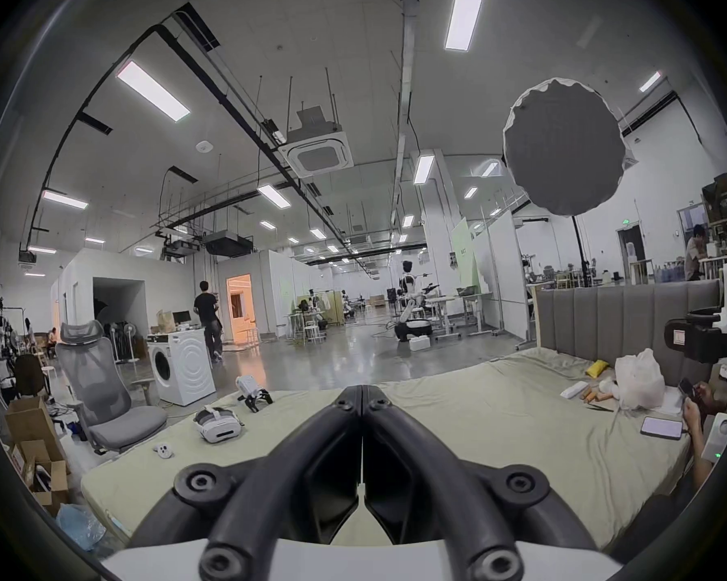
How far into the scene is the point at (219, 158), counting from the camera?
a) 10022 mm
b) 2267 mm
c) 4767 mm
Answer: c) 4767 mm
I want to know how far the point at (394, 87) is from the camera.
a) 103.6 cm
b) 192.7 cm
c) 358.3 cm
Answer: c) 358.3 cm
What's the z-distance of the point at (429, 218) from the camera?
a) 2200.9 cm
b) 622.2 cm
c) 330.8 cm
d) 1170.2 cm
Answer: b) 622.2 cm
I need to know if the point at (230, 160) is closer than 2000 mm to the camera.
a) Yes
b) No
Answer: b) No
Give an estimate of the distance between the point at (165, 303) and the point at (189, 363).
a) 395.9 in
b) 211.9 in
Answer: b) 211.9 in
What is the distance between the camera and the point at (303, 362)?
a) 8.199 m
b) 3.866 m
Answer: b) 3.866 m
